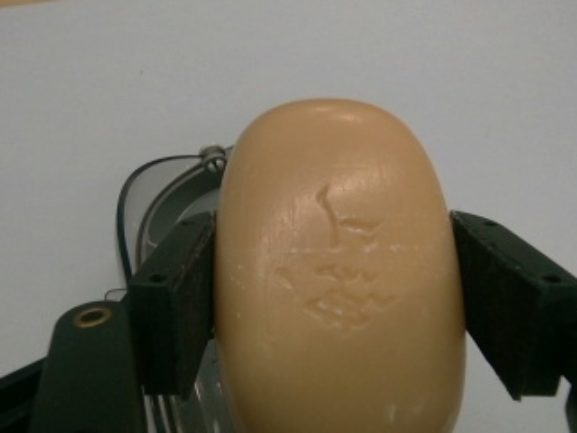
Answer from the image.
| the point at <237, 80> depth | 9.6 inches. |
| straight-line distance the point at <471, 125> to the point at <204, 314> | 8.3 inches. |
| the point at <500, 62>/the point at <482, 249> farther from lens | The point at <500, 62>. |
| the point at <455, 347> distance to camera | 3.1 inches. |
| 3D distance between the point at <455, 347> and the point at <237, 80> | 8.2 inches. |
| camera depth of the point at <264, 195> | 3.3 inches. |
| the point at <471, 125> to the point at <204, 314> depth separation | 5.9 inches. |
